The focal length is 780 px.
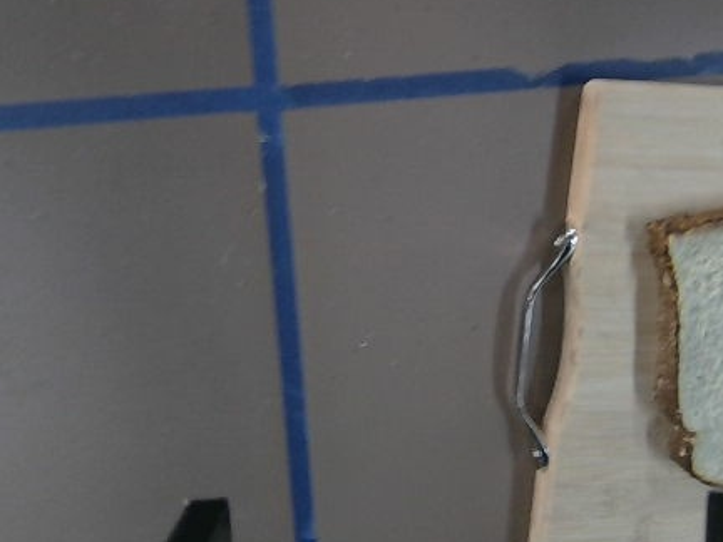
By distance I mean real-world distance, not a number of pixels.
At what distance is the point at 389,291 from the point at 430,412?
63 mm

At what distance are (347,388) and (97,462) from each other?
112 millimetres

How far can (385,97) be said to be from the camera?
0.318 metres

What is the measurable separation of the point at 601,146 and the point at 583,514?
6.94 inches

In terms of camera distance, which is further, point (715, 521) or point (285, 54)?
point (285, 54)

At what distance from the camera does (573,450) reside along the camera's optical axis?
1.183ft

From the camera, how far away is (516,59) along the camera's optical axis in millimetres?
320

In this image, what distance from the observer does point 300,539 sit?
373 mm

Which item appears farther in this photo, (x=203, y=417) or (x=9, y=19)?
(x=203, y=417)

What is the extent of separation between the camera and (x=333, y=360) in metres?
0.349

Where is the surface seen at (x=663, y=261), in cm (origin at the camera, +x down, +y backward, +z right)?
(-0.4, -32.7, 12.9)

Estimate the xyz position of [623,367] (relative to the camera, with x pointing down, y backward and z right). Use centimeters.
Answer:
(4.4, -35.0, 11.9)

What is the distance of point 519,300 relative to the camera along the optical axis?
0.352 m

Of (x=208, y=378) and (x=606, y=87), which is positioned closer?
(x=606, y=87)

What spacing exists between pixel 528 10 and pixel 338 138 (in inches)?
3.72

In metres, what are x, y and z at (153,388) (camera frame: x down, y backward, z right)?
(0.050, -0.343, -0.089)

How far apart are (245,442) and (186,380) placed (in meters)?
0.039

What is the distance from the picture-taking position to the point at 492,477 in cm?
37.6

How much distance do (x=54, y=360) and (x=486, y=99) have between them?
0.692ft

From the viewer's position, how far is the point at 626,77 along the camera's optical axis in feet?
1.075

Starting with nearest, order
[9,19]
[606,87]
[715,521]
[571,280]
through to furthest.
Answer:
[715,521]
[9,19]
[606,87]
[571,280]

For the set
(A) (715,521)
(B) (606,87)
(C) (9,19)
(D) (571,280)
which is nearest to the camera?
(A) (715,521)

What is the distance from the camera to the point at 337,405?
355 millimetres
